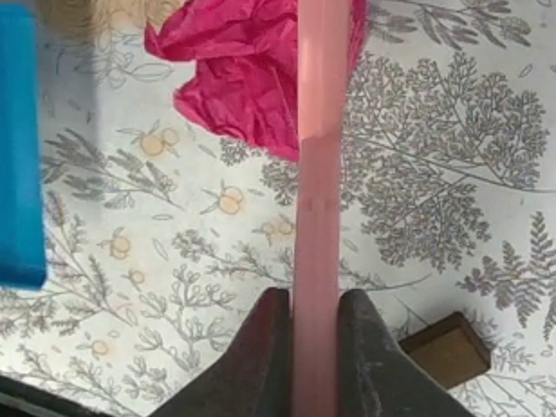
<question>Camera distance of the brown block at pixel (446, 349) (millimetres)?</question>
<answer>380 mm</answer>
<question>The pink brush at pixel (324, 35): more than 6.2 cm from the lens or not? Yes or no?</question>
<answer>Yes</answer>
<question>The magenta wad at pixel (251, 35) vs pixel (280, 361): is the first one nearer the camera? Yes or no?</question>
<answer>No</answer>
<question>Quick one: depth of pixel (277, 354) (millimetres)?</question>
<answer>107 mm</answer>
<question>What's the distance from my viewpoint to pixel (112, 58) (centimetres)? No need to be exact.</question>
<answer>37 cm</answer>
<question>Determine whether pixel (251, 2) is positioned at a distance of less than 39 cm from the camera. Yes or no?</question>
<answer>Yes</answer>
